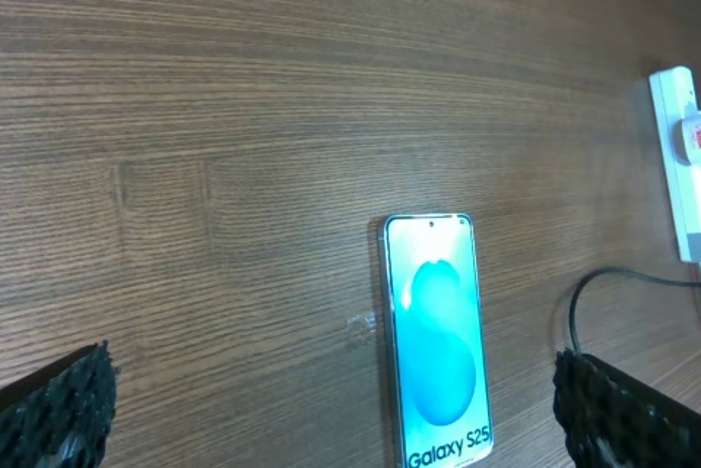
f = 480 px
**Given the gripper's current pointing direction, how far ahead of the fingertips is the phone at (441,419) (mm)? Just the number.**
114

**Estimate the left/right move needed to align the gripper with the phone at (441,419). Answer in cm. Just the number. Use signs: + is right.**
5.5

